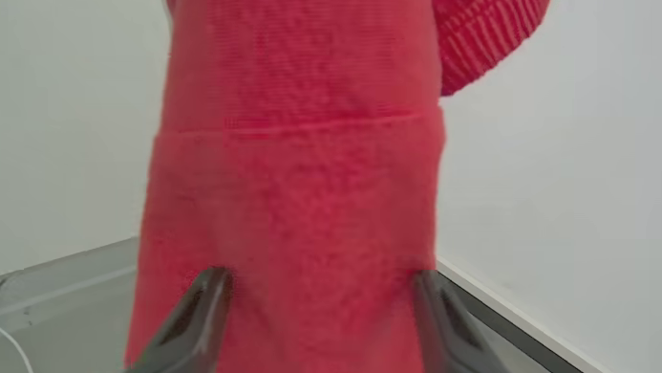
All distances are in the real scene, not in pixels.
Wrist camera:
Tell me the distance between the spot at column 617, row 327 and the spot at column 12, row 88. That's roughly 733 mm.
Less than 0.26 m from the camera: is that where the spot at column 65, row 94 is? no
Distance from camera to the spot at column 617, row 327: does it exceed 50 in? no
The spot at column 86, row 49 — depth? 543 mm, roughly.
